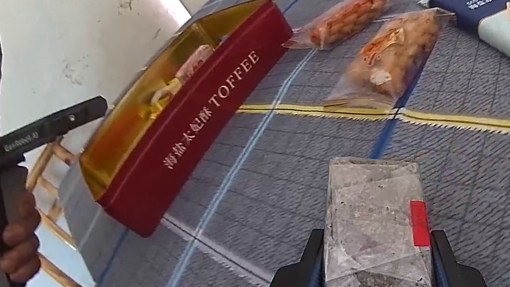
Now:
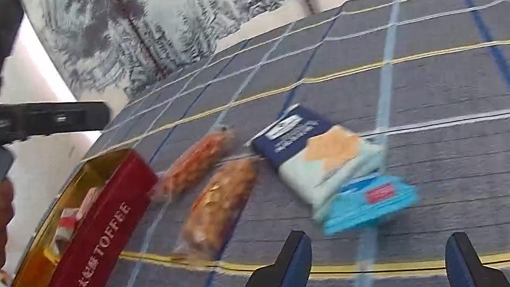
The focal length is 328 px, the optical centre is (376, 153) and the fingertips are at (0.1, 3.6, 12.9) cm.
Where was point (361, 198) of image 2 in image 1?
out of view
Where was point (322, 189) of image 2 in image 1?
out of view
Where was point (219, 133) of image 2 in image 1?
out of view
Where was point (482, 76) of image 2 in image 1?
out of view
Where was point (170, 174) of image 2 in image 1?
[321, 24]
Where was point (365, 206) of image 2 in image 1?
out of view
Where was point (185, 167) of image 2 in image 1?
[341, 17]
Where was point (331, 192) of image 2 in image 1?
out of view
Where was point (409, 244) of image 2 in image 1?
out of view
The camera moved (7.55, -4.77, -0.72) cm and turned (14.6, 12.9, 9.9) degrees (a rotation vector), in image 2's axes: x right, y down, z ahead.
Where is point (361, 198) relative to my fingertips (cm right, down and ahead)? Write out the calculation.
Same point in image 1: out of view, so can't triangulate
Depth by eye ~ 15.6 cm
Right of the camera = (x - centre x) * depth / focal length = (361 - 376) * 15.6 / 328 = -0.7 cm
Down from the camera = (y - centre y) * depth / focal length = (198 - 153) * 15.6 / 328 = 2.1 cm
Offset = (right, down, depth) - fingertips = (-0.7, 2.1, 15.6) - (0.1, 3.6, 12.9) = (-0.8, -1.5, 2.7) cm
Between the fingers? no
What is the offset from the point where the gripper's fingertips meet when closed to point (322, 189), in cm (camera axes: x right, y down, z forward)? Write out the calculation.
Same point in image 1: out of view, so can't triangulate
Depth by eye ~ 19.1 cm
Right of the camera = (x - centre x) * depth / focal length = (322 - 376) * 19.1 / 328 = -3.1 cm
Down from the camera = (y - centre y) * depth / focal length = (189 - 153) * 19.1 / 328 = 2.1 cm
Offset = (right, down, depth) - fingertips = (-3.1, 2.1, 19.1) - (0.1, 3.6, 12.9) = (-3.2, -1.5, 6.2) cm
Between the fingers? no
